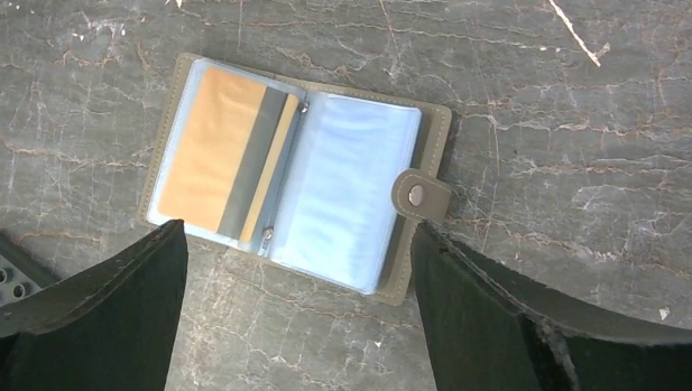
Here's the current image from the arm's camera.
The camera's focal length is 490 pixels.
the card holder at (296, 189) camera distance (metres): 0.257
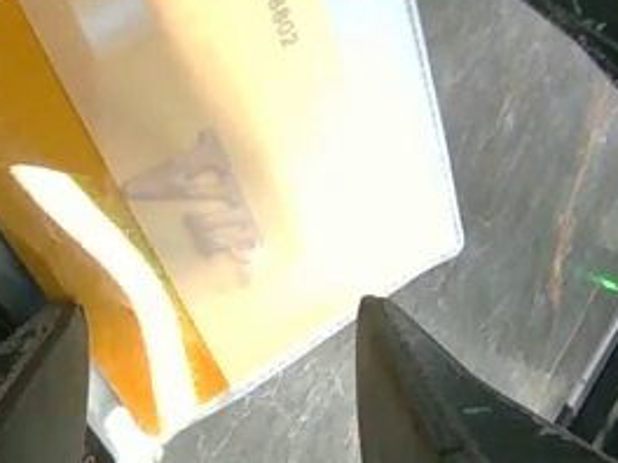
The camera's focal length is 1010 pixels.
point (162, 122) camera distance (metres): 0.136
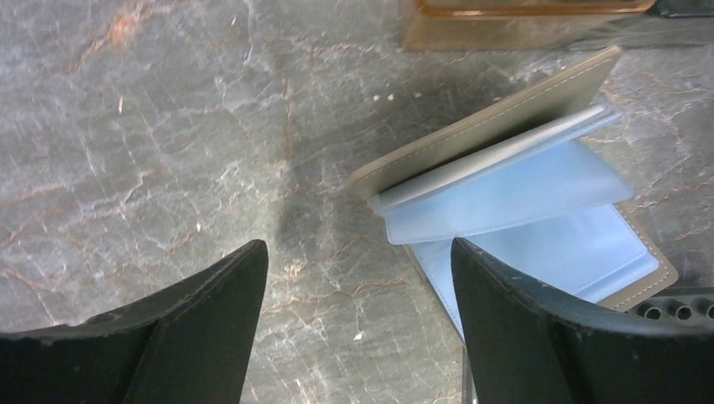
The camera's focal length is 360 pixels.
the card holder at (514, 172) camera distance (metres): 0.151
